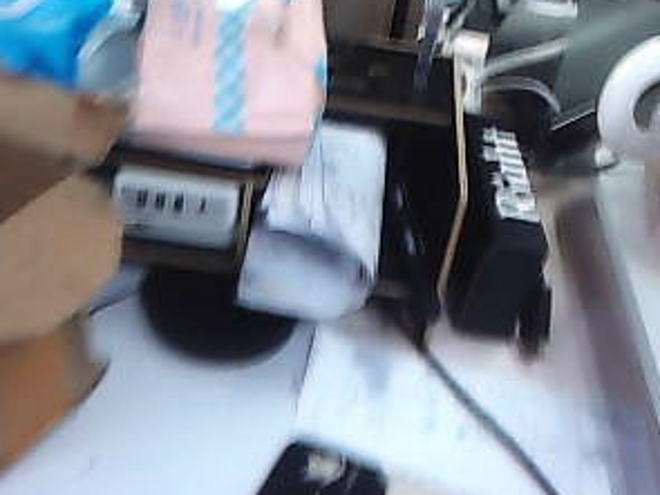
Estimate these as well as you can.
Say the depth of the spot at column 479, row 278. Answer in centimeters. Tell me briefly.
The range from the camera to the spot at column 479, row 278 is 65.5 cm.
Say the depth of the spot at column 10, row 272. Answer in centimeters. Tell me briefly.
The range from the camera to the spot at column 10, row 272 is 44.8 cm.
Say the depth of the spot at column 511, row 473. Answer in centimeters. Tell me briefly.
The range from the camera to the spot at column 511, row 473 is 59.5 cm.
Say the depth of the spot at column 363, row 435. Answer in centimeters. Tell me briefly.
The range from the camera to the spot at column 363, row 435 is 60.0 cm.
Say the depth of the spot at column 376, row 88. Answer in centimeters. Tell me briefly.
The range from the camera to the spot at column 376, row 88 is 70.8 cm.
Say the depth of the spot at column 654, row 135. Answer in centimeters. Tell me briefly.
The range from the camera to the spot at column 654, row 135 is 67.6 cm.
